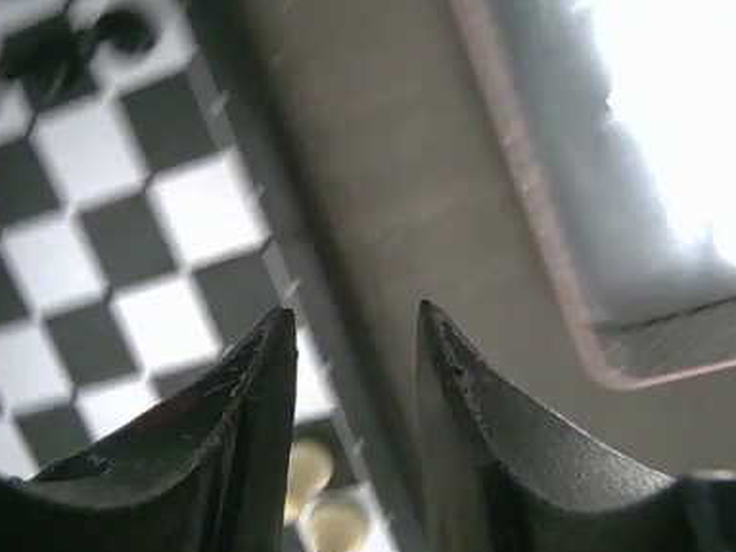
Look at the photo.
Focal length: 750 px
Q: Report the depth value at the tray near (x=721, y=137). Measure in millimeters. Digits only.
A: 255
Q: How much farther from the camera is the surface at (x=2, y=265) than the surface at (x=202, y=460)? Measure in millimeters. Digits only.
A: 227
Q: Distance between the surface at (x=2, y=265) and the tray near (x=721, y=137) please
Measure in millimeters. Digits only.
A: 278
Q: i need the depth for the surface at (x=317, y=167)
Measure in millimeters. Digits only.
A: 288
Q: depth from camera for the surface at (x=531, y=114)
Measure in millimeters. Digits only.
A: 265
